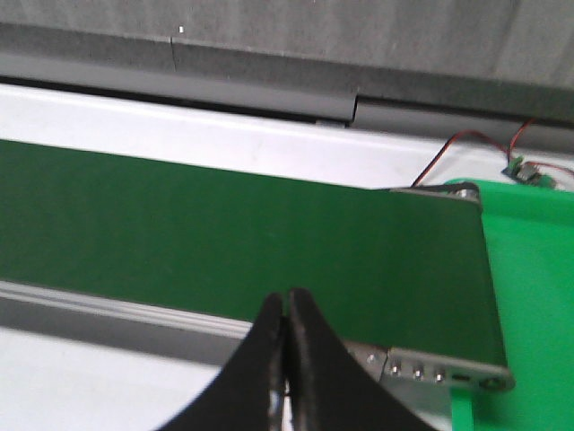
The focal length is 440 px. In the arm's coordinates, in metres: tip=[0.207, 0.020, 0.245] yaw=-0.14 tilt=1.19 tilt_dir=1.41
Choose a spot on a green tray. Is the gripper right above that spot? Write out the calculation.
Green tray: at (529, 220)
Spot straight below the gripper: below the image
Error right in the image ≈ 0.254 m
Error up in the image ≈ 0.263 m
Image right, in the arm's axes = (cos(yaw), sin(yaw)) = (cos(-0.14), sin(-0.14)) = (0.990, -0.140)
Image up, in the arm's axes = (-sin(yaw), cos(yaw)) = (0.140, 0.990)
Move = error right × image right + error up × image up = 0.254 × (0.990, -0.140) + 0.263 × (0.140, 0.990) = (0.288, 0.225) m
New position = tip + move = (0.207, 0.020) + (0.288, 0.225) = (0.495, 0.245) m
Distance to move = √(0.288² + 0.225²) = 0.365 m
Lined up (within 0.02 m)? 0.365 ≥ 0.02, so no
